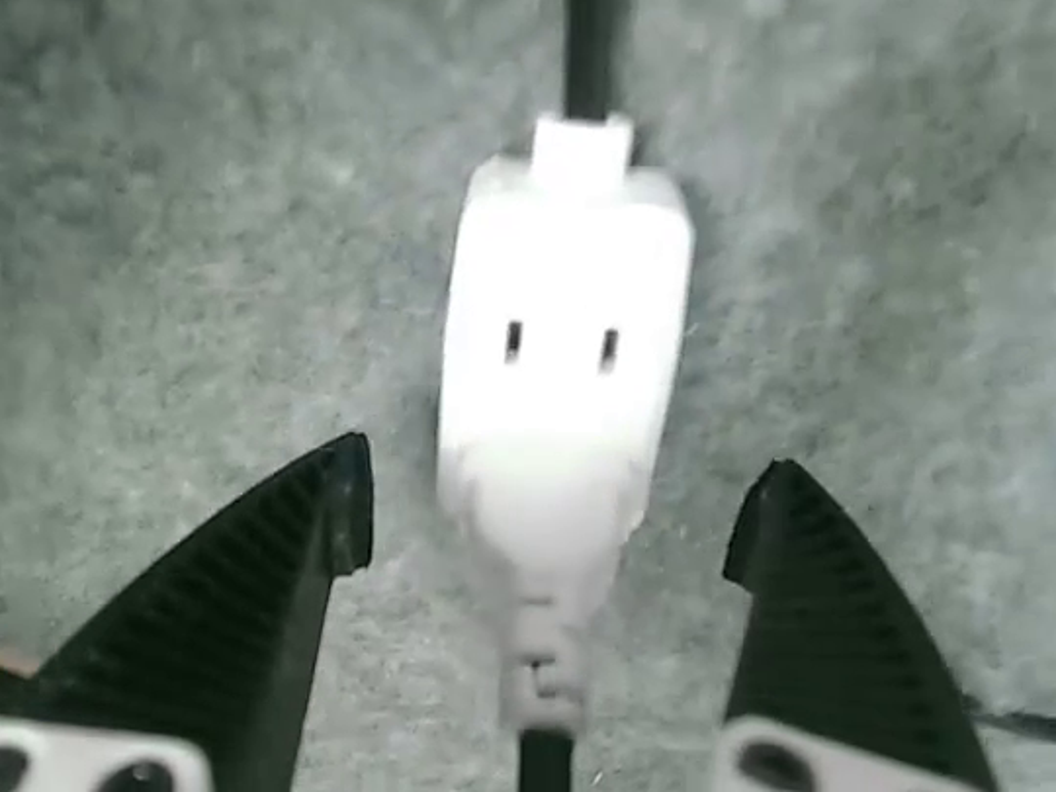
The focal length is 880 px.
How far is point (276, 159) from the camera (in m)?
0.120
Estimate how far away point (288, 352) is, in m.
0.136
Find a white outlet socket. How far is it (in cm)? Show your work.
Pixel: (562, 343)
Endpoints: (439, 405), (660, 435)
Size in the image = √((660 − 439)² + (435 − 405)²) = 223 px
Real size ≈ 3.0 cm
Depth = focal length × real size ÷ size in the image = 880 × 3.0 ÷ 223 = 11.8 cm
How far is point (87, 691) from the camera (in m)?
0.081
